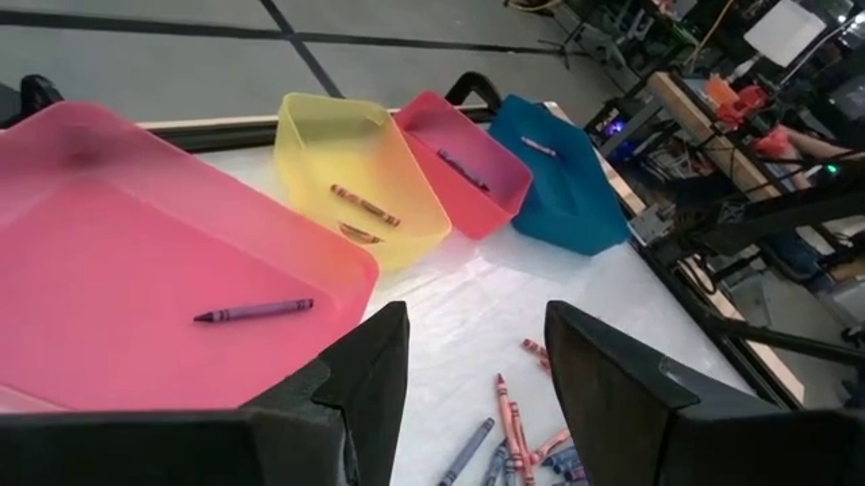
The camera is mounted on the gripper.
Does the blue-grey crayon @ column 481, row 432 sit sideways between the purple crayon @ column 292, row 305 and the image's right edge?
yes
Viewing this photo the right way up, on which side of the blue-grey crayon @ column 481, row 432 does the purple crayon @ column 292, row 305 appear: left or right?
left
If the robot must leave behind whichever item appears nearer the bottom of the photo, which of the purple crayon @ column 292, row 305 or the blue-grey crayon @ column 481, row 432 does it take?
the purple crayon
